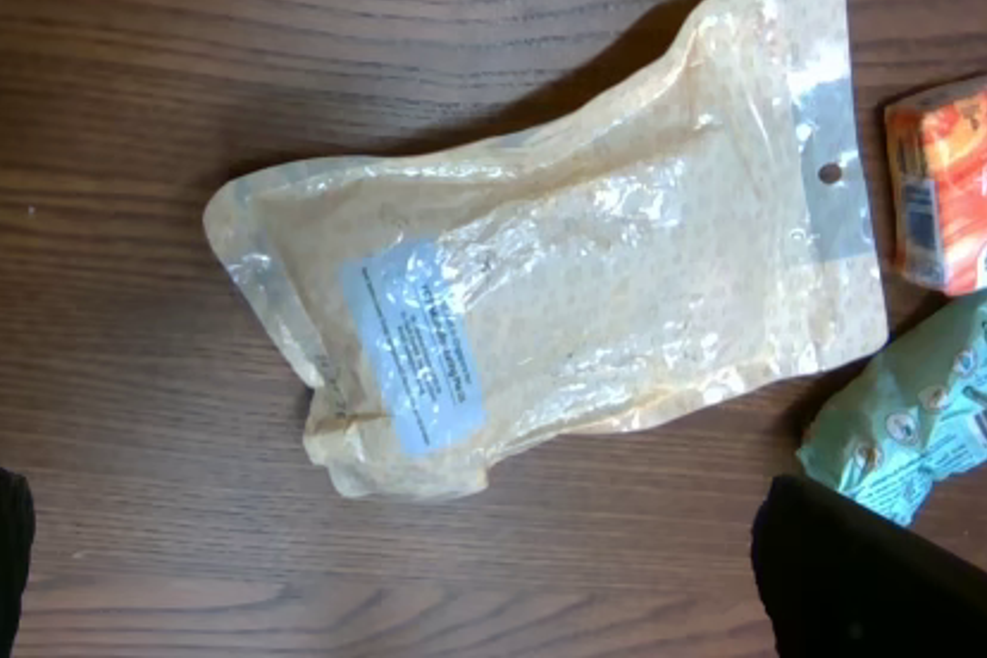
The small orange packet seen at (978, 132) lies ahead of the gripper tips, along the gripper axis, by 8 inches.
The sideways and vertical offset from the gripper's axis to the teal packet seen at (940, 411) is 8 inches right and 5 inches down.
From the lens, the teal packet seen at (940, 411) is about 11 inches away.
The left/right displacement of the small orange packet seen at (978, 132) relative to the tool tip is 8 inches right.
